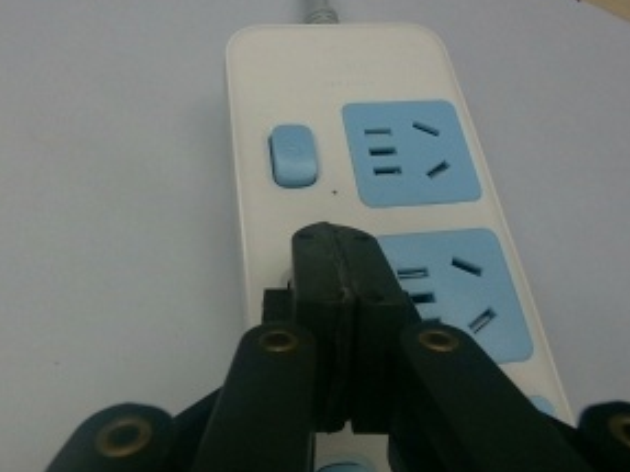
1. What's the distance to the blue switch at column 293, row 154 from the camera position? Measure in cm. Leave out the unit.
12.5
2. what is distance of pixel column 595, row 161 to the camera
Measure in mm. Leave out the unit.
181
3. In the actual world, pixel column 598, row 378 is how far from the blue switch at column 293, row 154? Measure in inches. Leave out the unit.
4.4
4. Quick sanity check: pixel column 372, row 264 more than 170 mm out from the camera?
No
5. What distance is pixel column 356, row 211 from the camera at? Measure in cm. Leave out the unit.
12.2
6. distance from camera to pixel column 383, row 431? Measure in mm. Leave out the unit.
77
